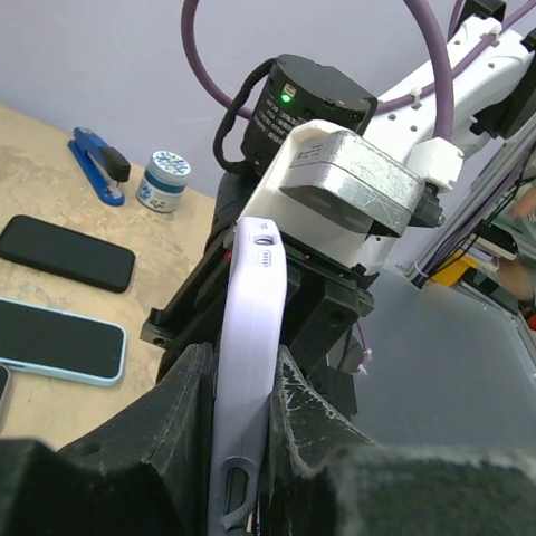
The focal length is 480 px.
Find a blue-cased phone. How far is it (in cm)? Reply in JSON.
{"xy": [47, 341], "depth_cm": 46.6}
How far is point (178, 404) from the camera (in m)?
0.093
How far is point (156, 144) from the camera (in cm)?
80.8
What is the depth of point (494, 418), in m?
0.717
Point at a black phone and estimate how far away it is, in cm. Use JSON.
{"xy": [44, 246], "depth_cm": 55.4}
